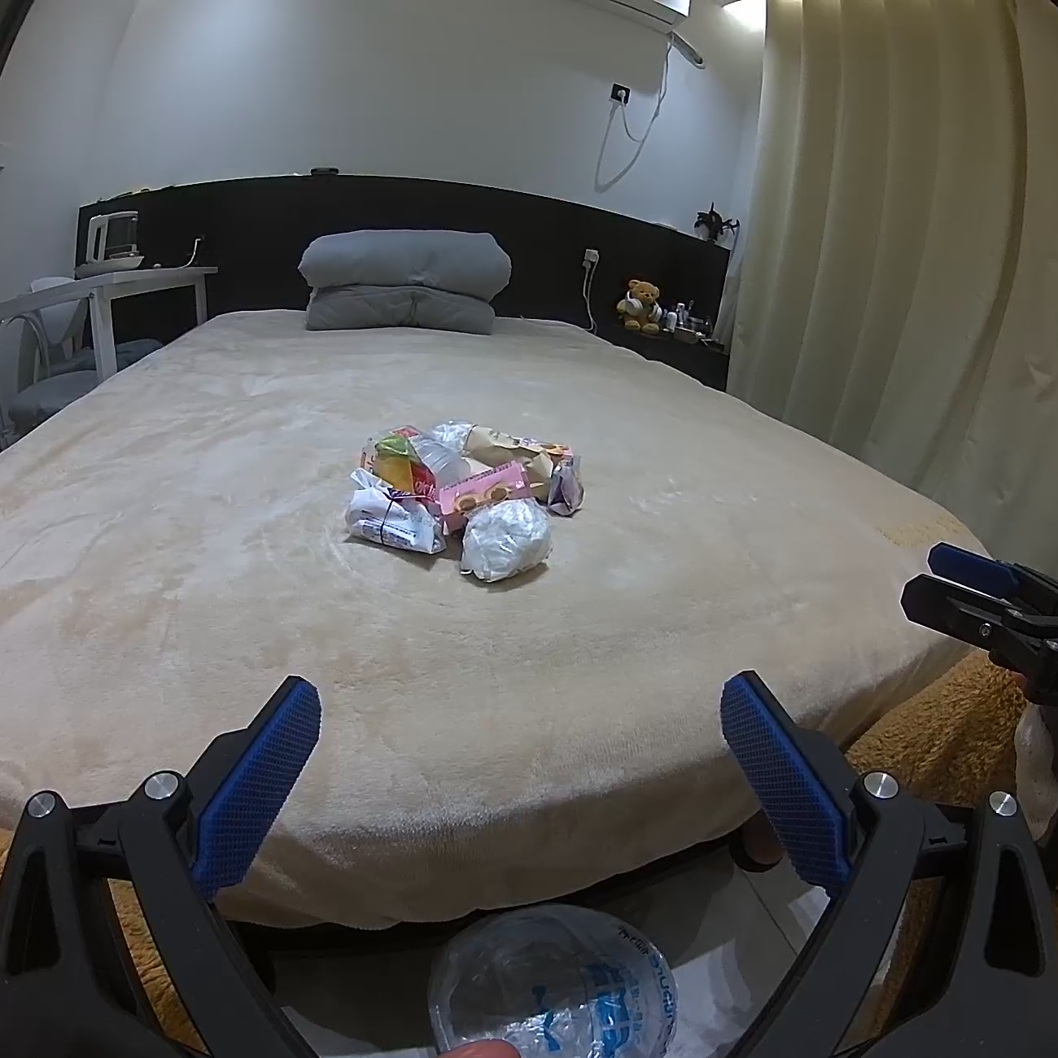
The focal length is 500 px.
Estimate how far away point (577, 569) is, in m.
0.360
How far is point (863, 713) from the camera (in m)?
0.360
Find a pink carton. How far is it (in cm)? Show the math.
Pixel: (504, 483)
Edges: (442, 512), (526, 477)
Apparent size = sqrt((526 - 442)^2 + (512 - 477)^2) = 91 px
Actual size ≈ 6.3 cm
Distance from the camera = focal length * actual size / apparent size = 500 * 6.3 / 91 = 34.6 cm
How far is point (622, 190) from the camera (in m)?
1.901
